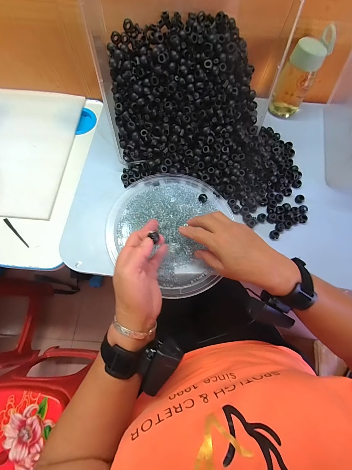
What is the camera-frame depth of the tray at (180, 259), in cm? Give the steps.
Edges: (107, 219), (234, 219)
Actual span across the view ≈ 23.4 cm
Span in the image = 234 − 107 = 127 px
Focal length ≈ 220 px
Distance = focal length × actual span / span in the image = 220 × 23.4 / 127 = 40.5 cm
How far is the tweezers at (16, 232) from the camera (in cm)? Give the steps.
Edges: (4, 218), (27, 248)
Actual span across the view ≈ 8.1 cm
Span in the image = √((27 − 4)² + (248 − 218)²) = 38 px
Distance = focal length × actual span / span in the image = 220 × 8.1 / 38 = 46.9 cm
